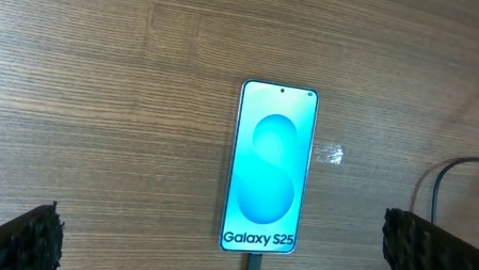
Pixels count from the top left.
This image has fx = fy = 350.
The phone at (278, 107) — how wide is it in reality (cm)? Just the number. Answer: 7
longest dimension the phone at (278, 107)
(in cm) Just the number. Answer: 15
